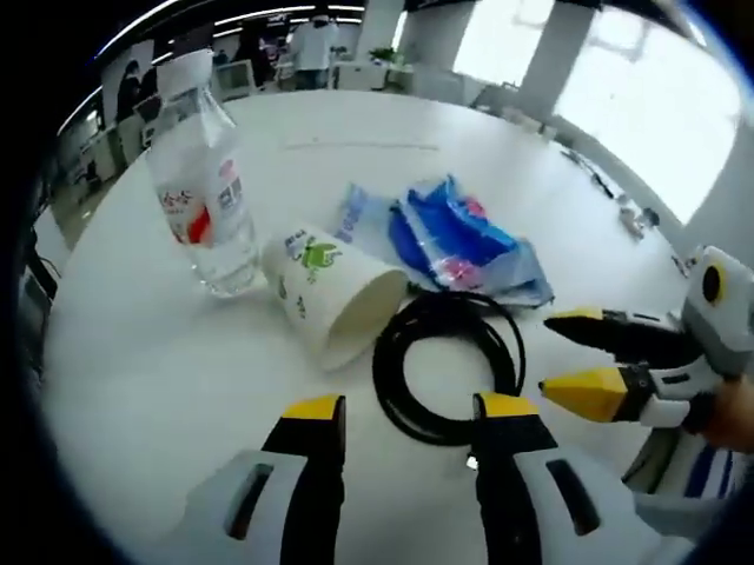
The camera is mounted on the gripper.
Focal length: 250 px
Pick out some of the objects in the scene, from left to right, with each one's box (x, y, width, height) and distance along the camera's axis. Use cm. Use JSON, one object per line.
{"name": "white paper cup", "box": [262, 225, 146, 146], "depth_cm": 11.9}
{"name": "blue plastic package", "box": [332, 177, 222, 130], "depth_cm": 22.1}
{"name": "coiled black cable", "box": [372, 292, 155, 154], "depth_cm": 18.9}

